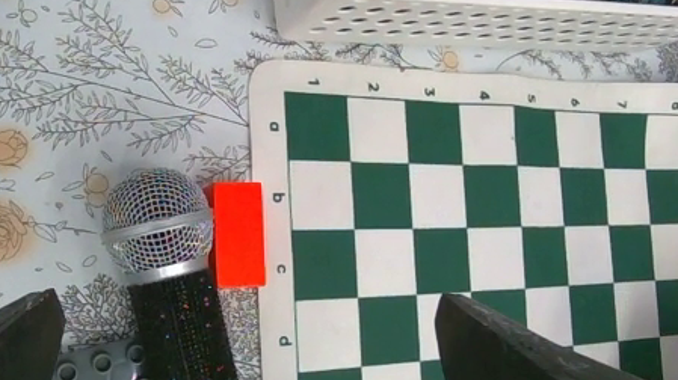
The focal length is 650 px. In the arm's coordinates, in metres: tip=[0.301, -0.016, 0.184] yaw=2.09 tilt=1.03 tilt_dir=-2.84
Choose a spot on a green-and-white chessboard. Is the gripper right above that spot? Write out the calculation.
Green-and-white chessboard: pixel (509, 189)
Spot straight below the gripper: (135, 304)
Error right in the image ≈ 0.228 m
Error up in the image ≈ 0.070 m
Image right, in the arm's axes = (cos(yaw), sin(yaw)) = (cos(2.09), sin(2.09)) = (-0.496, 0.868)
Image up, in the arm's axes = (-sin(yaw), cos(yaw)) = (-0.868, -0.496)
Move = error right × image right + error up × image up = 0.228 × (-0.496, 0.868) + 0.070 × (-0.868, -0.496) = (-0.174, 0.163) m
Target = tip + move = (0.301, -0.016) + (-0.174, 0.163) = (0.127, 0.147) m
Distance to move = √((-0.174)² + 0.163²) = 0.238 m
Lined up (within 0.02 m)? 0.238 ≥ 0.02, so no
